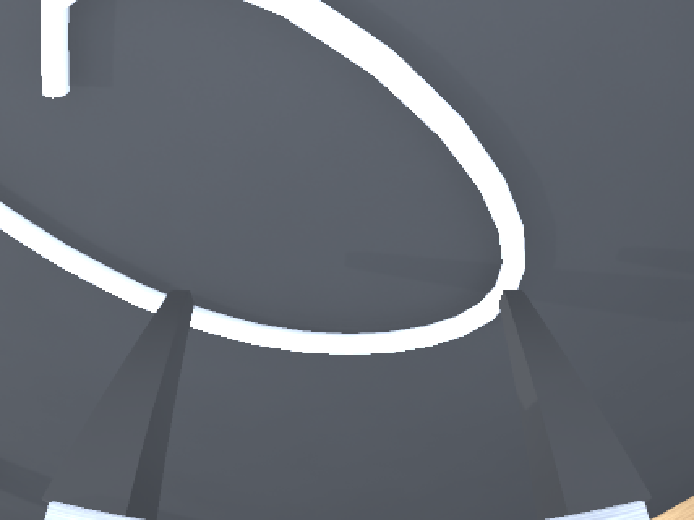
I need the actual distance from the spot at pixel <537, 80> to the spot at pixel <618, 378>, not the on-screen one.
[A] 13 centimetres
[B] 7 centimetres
A
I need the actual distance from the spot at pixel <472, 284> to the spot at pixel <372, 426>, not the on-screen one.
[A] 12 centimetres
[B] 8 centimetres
B
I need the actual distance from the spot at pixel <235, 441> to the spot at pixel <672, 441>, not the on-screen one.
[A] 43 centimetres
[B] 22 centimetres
B
